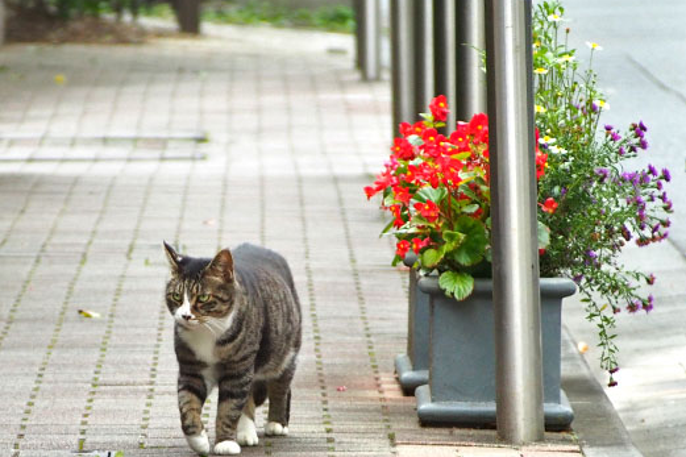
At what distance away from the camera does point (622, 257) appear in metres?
20.5

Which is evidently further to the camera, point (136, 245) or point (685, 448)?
point (136, 245)

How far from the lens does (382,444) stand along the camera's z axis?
12.0 m

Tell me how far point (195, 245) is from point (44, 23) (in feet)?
83.9

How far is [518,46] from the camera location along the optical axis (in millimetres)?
11679

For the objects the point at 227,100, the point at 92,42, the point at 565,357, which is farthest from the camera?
the point at 92,42

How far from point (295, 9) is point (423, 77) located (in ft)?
119

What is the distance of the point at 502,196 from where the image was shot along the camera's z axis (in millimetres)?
11709

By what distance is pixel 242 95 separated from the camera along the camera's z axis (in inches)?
1358

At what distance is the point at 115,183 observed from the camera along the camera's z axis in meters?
24.4

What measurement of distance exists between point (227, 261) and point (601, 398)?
8.79ft

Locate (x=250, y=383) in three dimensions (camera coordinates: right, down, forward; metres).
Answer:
(-0.37, 0.62, 11.75)

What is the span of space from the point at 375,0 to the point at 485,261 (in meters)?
24.9

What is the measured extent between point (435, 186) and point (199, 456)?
1624 mm

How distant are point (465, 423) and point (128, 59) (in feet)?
91.5

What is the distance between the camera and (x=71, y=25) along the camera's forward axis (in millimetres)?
44826

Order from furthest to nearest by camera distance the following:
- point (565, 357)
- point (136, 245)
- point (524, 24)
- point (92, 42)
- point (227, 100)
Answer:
point (92, 42), point (227, 100), point (136, 245), point (565, 357), point (524, 24)

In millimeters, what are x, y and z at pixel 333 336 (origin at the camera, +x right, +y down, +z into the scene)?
(-49, 574, 15715)

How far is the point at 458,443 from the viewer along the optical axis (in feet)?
39.6

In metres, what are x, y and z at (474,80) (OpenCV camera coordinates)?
(0.65, -0.73, 14.64)

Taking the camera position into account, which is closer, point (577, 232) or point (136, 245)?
point (577, 232)

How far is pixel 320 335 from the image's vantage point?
15759 millimetres

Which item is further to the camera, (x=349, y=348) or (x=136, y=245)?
(x=136, y=245)
